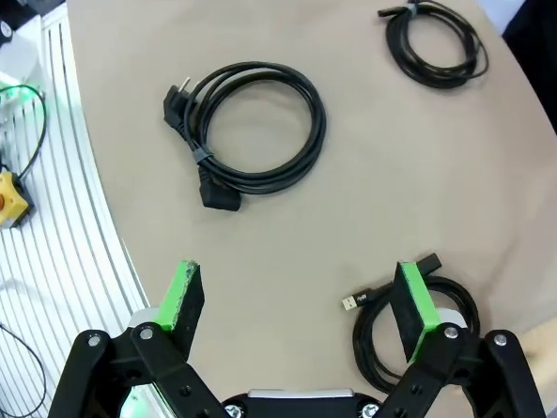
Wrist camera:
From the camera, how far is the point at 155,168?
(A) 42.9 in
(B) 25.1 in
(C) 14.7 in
C
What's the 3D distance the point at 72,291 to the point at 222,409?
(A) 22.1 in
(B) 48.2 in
A
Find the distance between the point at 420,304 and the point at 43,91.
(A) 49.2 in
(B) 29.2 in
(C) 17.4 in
B
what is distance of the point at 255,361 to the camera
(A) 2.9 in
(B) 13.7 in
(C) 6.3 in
B
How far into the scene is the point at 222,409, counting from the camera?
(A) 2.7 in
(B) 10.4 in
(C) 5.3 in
A
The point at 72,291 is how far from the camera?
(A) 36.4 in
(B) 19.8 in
B
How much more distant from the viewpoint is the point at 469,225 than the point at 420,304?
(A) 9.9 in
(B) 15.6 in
A
